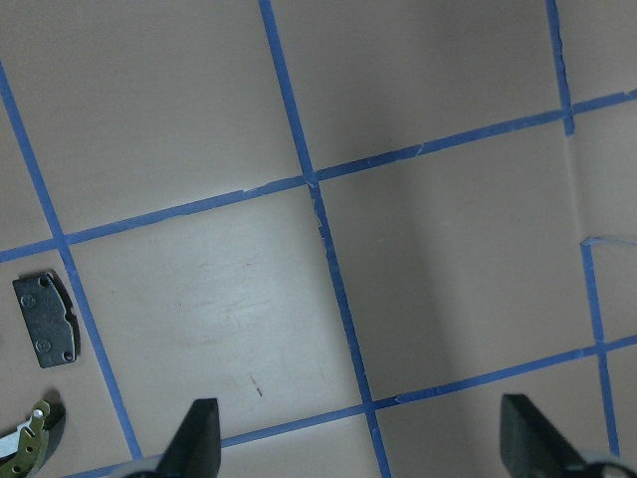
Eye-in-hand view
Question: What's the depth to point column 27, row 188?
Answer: approx. 0.42 m

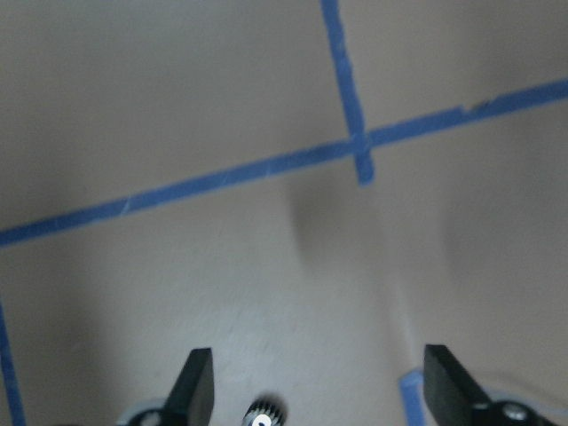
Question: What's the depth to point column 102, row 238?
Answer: approx. 0.25 m

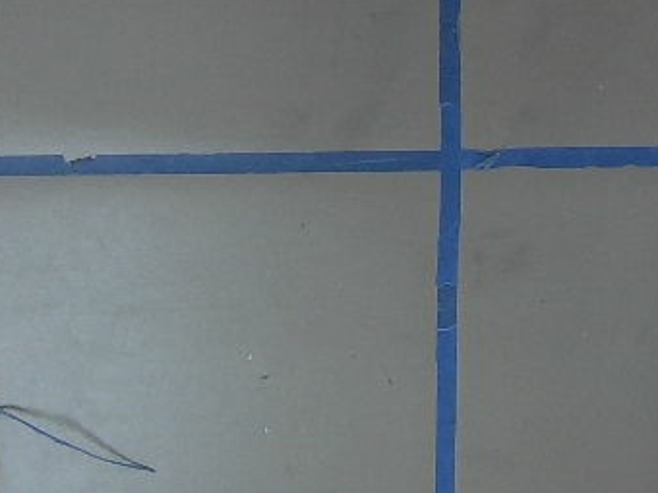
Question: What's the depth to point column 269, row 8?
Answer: approx. 0.44 m

